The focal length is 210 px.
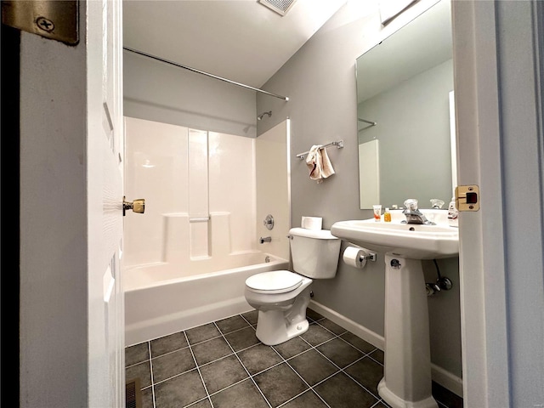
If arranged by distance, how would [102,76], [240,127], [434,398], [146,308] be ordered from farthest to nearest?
[240,127]
[146,308]
[434,398]
[102,76]

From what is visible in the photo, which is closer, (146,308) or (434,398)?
(434,398)

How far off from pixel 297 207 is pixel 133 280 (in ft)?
5.18

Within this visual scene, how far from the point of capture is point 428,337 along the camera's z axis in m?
0.96

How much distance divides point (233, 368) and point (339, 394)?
57 cm

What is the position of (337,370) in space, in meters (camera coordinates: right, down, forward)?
(0.36, 0.92, 1.17)

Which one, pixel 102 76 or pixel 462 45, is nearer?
pixel 102 76

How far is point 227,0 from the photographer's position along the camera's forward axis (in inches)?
56.4

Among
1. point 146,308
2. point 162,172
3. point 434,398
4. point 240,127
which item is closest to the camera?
point 434,398

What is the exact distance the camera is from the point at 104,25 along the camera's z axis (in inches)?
12.1

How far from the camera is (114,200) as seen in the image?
44 centimetres

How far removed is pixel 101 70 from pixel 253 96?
2.56m

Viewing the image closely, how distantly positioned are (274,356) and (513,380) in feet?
3.72

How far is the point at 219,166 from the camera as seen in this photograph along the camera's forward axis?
238 cm

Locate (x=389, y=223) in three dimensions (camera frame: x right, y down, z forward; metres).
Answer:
(0.60, 0.10, 1.07)

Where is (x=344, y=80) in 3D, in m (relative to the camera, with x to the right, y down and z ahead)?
(0.52, -0.89, 1.51)

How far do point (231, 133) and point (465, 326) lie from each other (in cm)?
245

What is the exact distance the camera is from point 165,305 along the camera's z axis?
1519 millimetres

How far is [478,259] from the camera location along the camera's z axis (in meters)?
0.45

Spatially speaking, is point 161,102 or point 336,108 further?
point 161,102

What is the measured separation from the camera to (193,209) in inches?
87.7

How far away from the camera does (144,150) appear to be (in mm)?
1988

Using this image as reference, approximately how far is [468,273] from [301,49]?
210 cm
